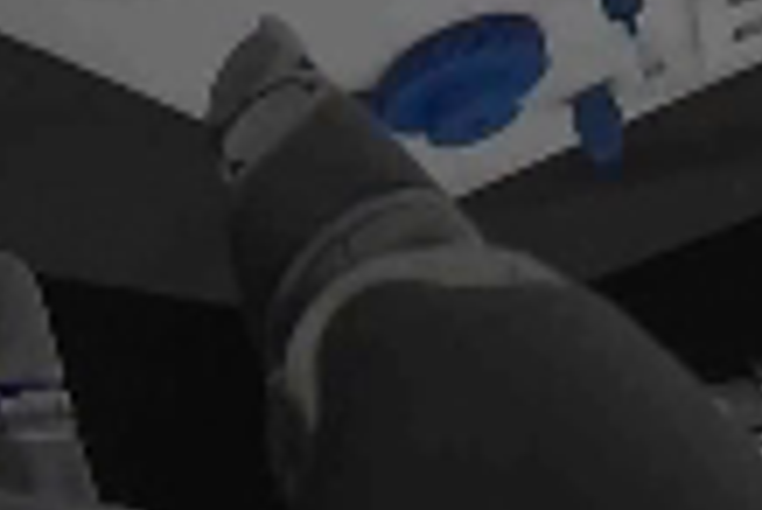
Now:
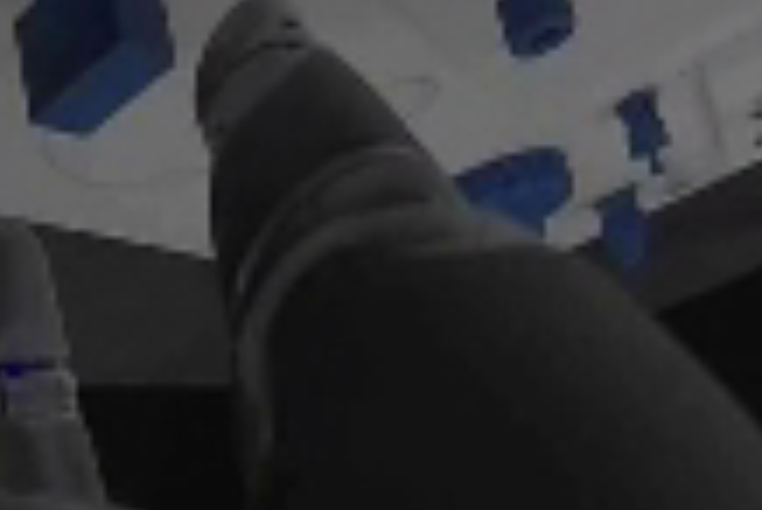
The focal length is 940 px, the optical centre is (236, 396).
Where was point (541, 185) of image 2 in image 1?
[516, 53]
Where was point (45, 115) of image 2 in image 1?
out of view
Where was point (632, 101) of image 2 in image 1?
out of view
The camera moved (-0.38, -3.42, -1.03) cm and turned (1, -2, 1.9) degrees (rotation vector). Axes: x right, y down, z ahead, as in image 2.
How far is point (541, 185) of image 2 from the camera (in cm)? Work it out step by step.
Same point in image 1: (516, 53)
Lens distortion: too large to triangulate
Estimated depth: about 30.1 cm
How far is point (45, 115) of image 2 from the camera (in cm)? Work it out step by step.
Same point in image 1: out of view, so can't triangulate
Estimated depth: about 13.8 cm
